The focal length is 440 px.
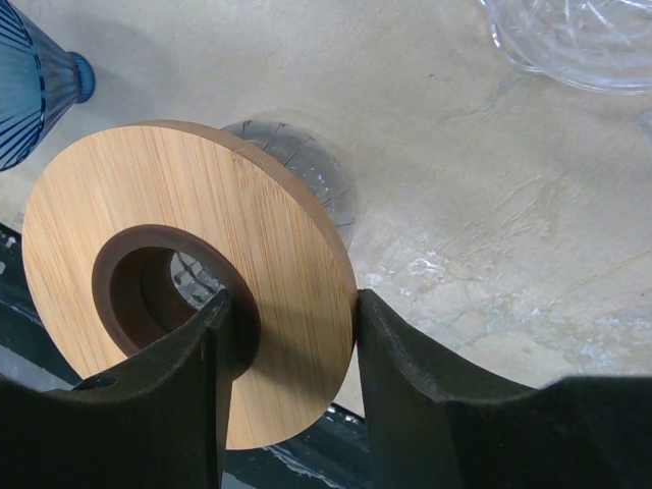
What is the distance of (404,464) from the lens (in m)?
0.08

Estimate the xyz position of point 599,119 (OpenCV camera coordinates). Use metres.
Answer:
(0.137, -0.063, 0.229)

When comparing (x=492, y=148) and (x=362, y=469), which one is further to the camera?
(x=362, y=469)

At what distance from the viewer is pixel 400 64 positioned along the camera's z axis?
23.9 centimetres

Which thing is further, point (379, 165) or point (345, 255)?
point (379, 165)

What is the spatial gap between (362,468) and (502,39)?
0.30 meters

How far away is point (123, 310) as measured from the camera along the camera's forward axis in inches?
5.87

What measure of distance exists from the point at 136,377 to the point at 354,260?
0.22m

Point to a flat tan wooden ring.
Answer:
(168,204)

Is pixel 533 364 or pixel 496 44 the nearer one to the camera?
pixel 496 44

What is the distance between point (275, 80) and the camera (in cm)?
25.6

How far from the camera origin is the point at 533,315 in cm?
27.1

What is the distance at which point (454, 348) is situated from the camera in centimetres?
29.0

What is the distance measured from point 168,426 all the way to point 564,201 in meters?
0.24

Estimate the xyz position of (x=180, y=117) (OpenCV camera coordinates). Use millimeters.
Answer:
(-92, -80, 275)

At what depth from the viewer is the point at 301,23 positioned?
0.795ft

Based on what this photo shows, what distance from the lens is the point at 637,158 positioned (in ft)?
0.76

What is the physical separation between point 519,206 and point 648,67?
85 mm
